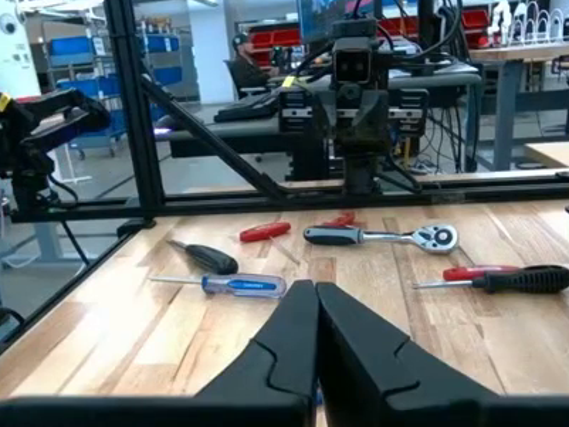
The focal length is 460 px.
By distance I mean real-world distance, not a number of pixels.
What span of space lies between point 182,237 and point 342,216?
22.6 centimetres

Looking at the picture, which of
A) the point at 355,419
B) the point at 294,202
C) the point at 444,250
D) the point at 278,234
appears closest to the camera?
the point at 355,419

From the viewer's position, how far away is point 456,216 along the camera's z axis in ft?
2.02

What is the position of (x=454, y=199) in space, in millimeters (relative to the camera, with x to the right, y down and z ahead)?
(252, -21, 685)

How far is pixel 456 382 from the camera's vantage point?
0.199ft

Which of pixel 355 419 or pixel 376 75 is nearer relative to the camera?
pixel 355 419

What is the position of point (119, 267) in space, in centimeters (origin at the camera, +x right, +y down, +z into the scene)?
(-20.3, 6.7, 55.6)

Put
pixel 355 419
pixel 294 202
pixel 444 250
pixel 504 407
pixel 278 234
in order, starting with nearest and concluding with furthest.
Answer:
pixel 504 407 < pixel 355 419 < pixel 444 250 < pixel 278 234 < pixel 294 202

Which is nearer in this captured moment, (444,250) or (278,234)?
(444,250)

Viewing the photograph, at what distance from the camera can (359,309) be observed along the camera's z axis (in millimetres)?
86

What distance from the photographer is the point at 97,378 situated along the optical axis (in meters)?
0.36

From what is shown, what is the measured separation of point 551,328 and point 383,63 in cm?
33.8

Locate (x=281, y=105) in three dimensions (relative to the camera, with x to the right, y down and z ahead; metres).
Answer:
(-0.004, -0.133, 0.569)

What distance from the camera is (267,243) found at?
0.58 metres

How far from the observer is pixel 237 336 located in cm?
39.9

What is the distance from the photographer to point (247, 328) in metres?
0.41

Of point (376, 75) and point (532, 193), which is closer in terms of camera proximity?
point (376, 75)

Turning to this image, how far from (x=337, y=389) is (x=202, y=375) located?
0.977 feet

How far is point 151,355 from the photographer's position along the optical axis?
0.38m

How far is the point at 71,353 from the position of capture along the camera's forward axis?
1.289 feet

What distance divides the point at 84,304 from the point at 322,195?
0.40 metres

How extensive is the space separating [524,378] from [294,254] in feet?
0.92

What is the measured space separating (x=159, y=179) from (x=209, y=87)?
149.24 inches
